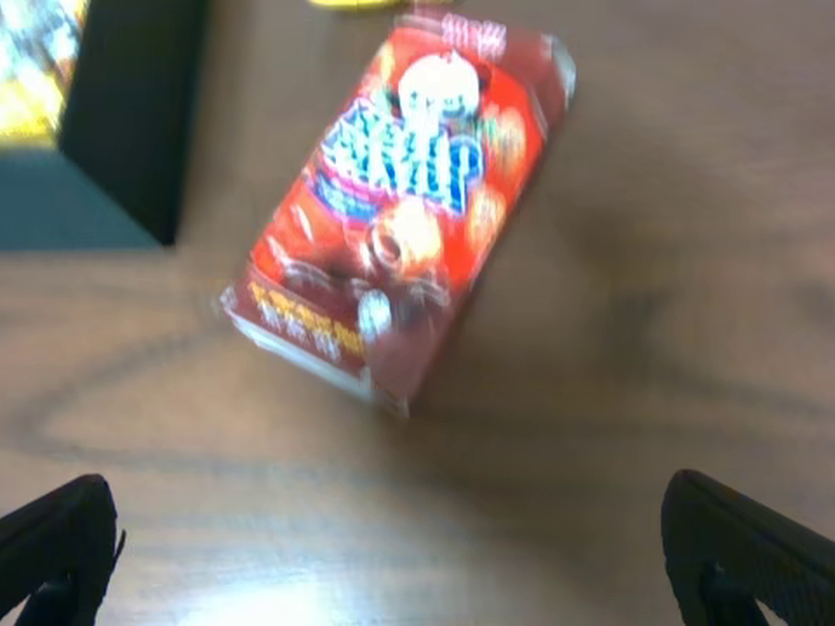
Is the Hello Panda box at column 347, row 294 inside 5cm of the manipulator's finger tips?
(A) Yes (B) No
Answer: B
